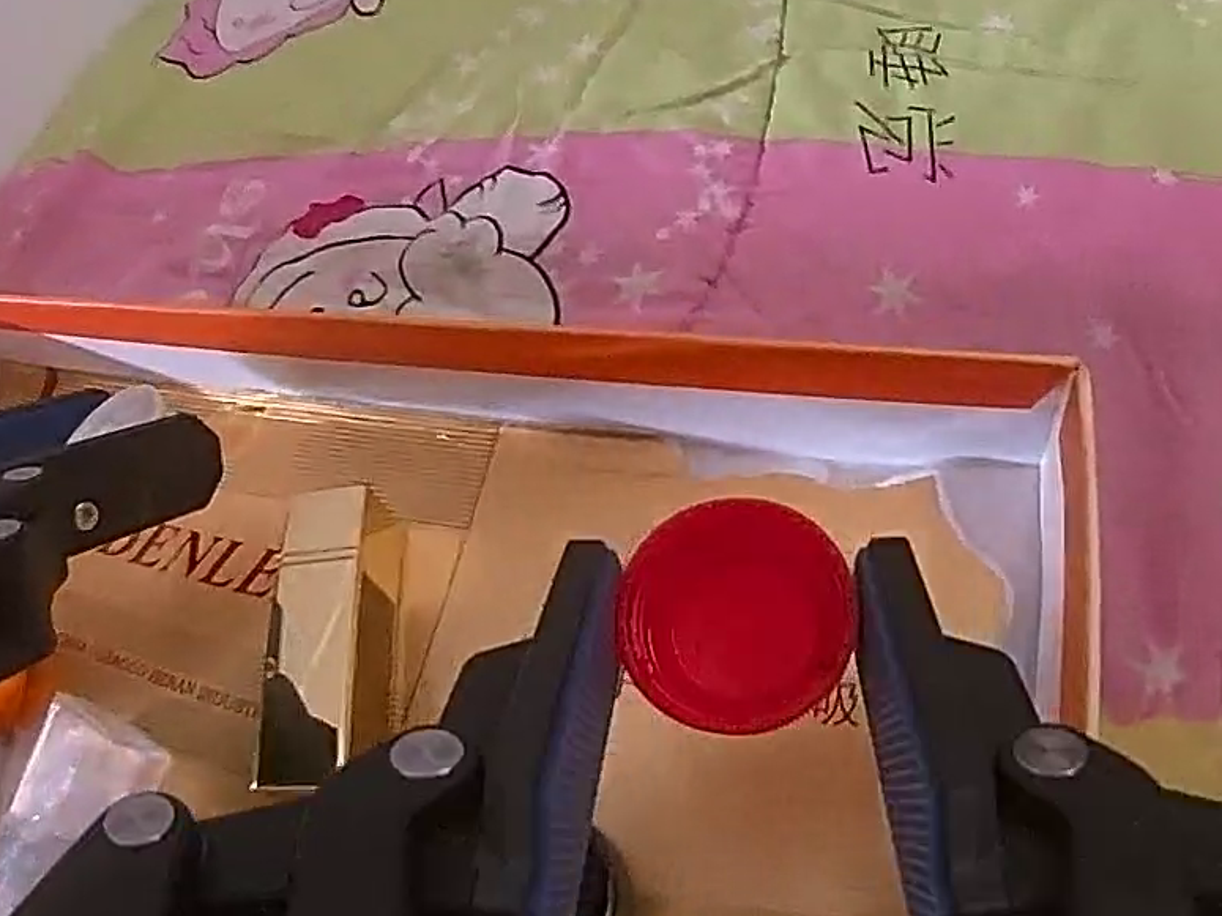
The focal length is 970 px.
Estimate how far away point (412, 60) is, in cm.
28.6
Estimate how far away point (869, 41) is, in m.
0.260
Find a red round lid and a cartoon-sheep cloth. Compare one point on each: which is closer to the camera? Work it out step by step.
Red round lid: pixel (738, 599), depth ~ 11.9 cm
Cartoon-sheep cloth: pixel (940, 24), depth ~ 26.1 cm
Depths: 11.9 < 26.1
Closer: red round lid
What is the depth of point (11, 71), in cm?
31.2
